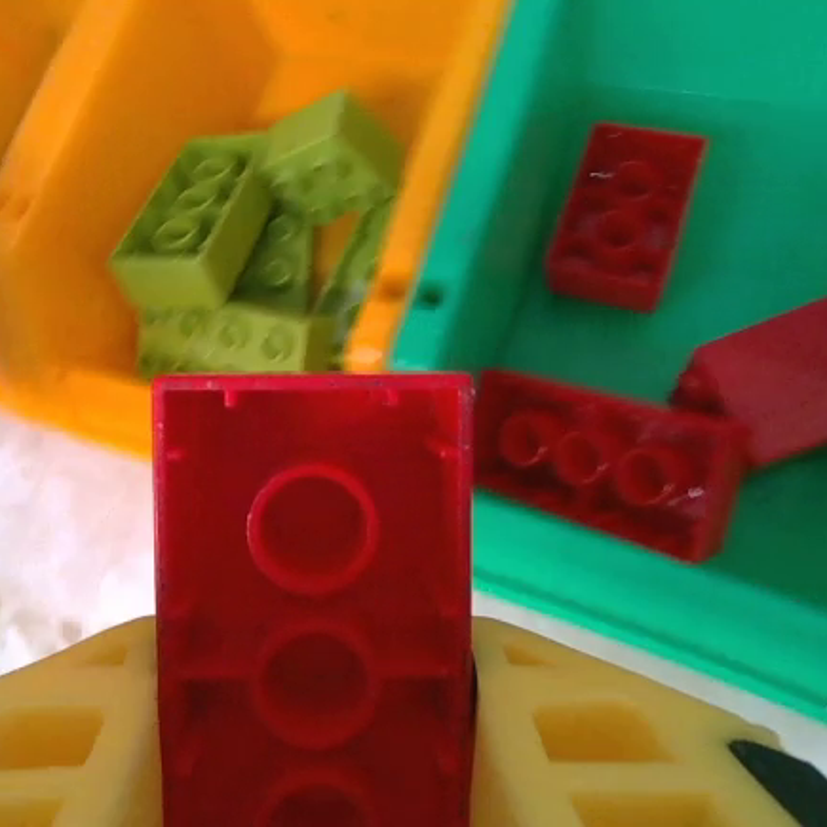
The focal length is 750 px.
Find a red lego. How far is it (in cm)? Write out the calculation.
Location: (316, 670)
Edges: (159, 602), (469, 600)
Size in the image = sqrt((469 - 159)**2 + (602 - 600)**2) = 310 px
Real size ~ 3.0 cm
Depth = focal length * real size / size in the image = 750 * 3.0 / 310 = 7.3 cm
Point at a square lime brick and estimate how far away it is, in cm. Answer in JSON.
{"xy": [185, 251], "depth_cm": 22.0}
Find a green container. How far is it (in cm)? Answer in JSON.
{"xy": [763, 37], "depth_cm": 21.2}
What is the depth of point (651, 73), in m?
0.236
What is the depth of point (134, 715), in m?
0.067
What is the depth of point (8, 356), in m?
0.230
